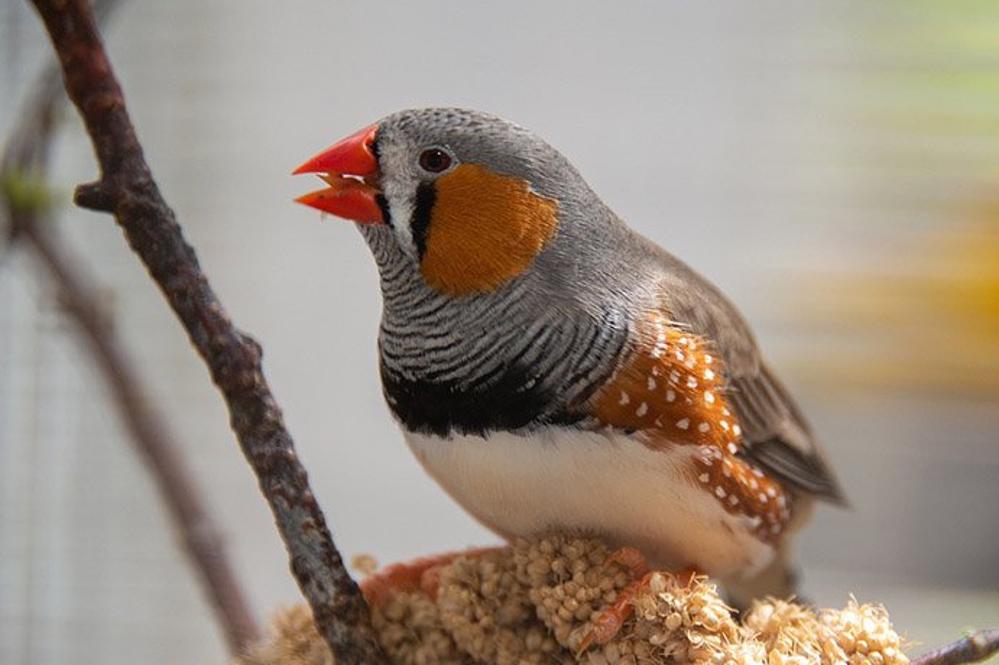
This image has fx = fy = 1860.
Prompt: Is distance camera to the bird at (567, 354) smaller than 12 cm?
Response: No

Prompt: Measured from the camera, is the surface at (33, 171) farther than the surface at (547, 409)?
Response: Yes

Prompt: Tell me the distance from the viewpoint to the surface at (489, 600). Round it. Answer in a sentence.
Response: The camera sees the surface at (489, 600) at a depth of 24 cm.

Prompt: depth of the surface at (571, 633)
Round it. Answer in a sentence.
Response: The estimated depth of the surface at (571, 633) from the camera is 24 cm.

